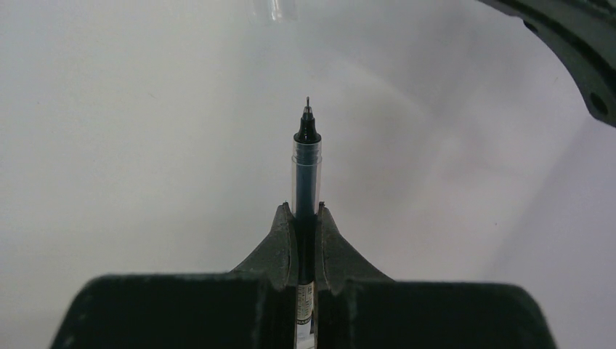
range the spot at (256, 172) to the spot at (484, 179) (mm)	324
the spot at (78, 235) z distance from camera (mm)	175
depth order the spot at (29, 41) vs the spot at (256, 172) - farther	spot at (256, 172)
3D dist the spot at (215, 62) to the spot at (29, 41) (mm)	78
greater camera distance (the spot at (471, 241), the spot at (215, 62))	spot at (471, 241)
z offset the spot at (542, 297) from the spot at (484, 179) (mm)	120
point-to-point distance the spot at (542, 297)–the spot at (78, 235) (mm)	654
